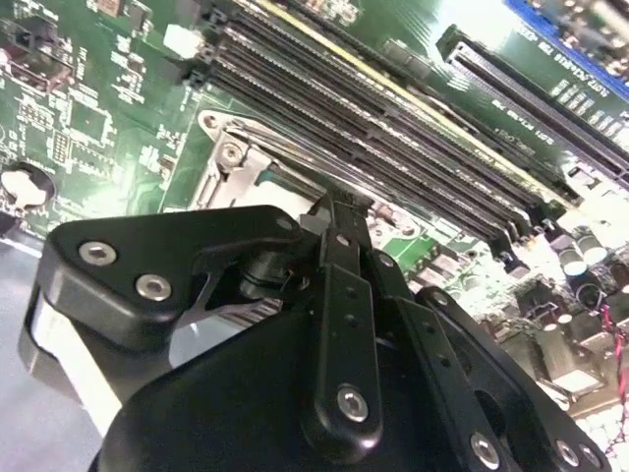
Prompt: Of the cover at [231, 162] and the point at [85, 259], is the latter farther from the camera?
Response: No.

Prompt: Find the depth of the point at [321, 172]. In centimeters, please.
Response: About 15.7 cm.

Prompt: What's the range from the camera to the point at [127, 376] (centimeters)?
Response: About 6.5 cm.

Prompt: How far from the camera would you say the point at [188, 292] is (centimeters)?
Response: About 7.3 cm.

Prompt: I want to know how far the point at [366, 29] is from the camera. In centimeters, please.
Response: About 12.4 cm.

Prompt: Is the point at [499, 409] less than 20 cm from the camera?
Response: Yes.

